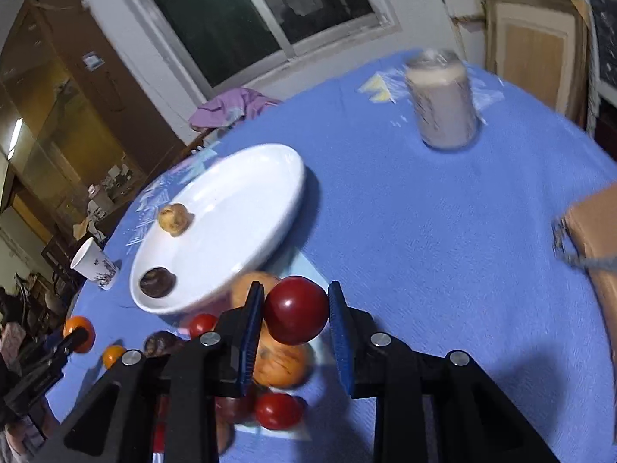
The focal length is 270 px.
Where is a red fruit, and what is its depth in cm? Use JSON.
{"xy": [295, 306], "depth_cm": 10.3}
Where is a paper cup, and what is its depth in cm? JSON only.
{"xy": [92, 263], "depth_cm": 35.8}
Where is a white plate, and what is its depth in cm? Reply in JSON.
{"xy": [243, 205], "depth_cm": 32.6}
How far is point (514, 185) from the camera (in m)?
0.16
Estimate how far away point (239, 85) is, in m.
1.37
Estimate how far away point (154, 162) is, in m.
1.24
